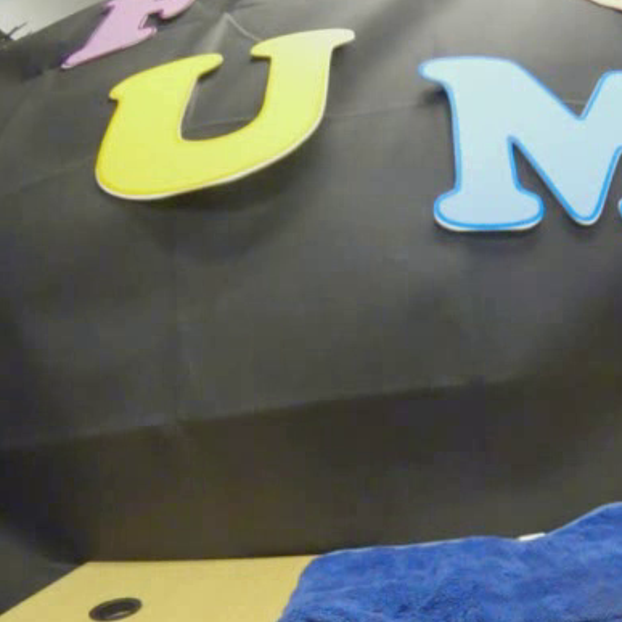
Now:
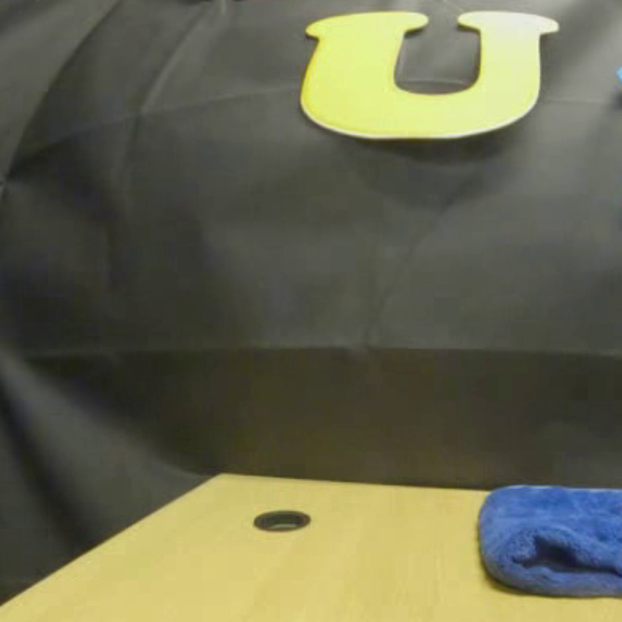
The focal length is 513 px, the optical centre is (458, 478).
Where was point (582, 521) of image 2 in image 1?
[384, 589]
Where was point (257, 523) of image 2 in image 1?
[93, 613]
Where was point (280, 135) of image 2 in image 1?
[79, 212]
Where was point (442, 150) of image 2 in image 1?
[232, 194]
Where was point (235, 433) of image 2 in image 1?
[82, 522]
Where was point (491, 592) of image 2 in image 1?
out of view
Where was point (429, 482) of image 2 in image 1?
[275, 551]
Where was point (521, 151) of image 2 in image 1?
[319, 178]
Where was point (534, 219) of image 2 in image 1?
[331, 249]
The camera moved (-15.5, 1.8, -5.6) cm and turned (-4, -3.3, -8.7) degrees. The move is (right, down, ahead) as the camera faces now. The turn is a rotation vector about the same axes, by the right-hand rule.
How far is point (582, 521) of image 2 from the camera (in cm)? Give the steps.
In image 1: (384, 589)
Lens distortion: too large to triangulate
Depth by eye ≈ 44.9 cm
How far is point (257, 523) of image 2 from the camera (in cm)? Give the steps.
In image 1: (93, 613)
Lens distortion: too large to triangulate
Depth by eye ≈ 49.3 cm
